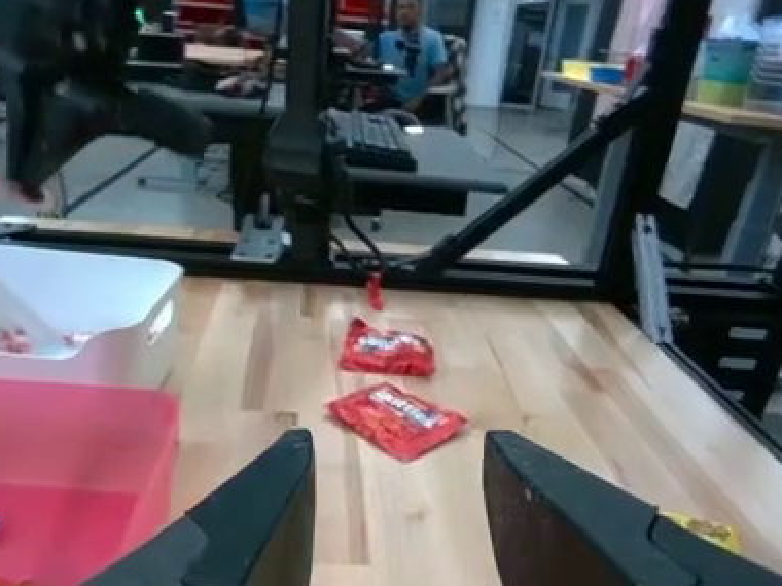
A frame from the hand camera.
The side of the gripper that the pink basket at x=54, y=451 is on is the left.
Measured along the approach axis, the fingertips are short of the pink basket at x=54, y=451 by 248 mm.
Only counting the approach direction, the red packet at x=387, y=416 is forward of the fingertip plane by 352 mm.
